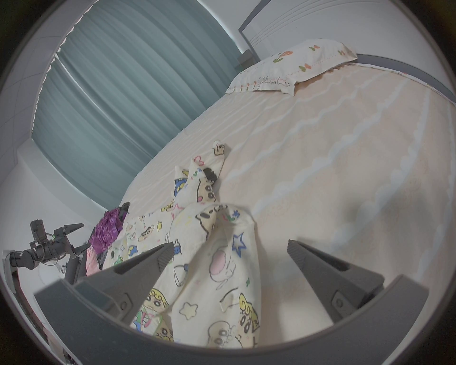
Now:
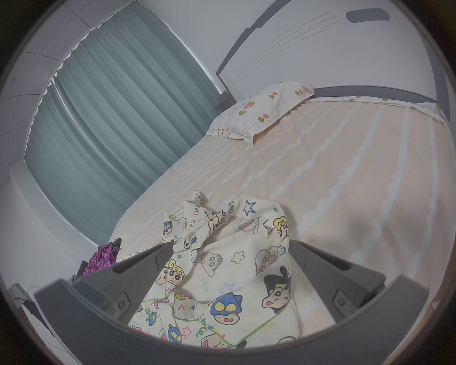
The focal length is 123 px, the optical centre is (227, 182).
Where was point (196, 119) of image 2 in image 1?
[214, 79]
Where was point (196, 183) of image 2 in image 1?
[217, 136]
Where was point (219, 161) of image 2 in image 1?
[247, 113]
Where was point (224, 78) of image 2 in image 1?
[248, 35]
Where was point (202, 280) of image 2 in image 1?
[235, 264]
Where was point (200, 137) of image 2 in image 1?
[218, 98]
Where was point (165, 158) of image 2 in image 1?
[178, 122]
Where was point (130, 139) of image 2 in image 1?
[141, 101]
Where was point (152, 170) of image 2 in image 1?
[165, 133]
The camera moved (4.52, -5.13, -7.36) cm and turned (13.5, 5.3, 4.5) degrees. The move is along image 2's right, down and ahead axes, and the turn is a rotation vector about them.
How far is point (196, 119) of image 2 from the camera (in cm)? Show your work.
Same point in image 1: (214, 79)
Lens distortion: too large to triangulate
Depth by eye ≈ 138.2 cm
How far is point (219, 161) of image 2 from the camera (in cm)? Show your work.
Same point in image 1: (247, 113)
Lens distortion: too large to triangulate
Depth by eye ≈ 47.0 cm
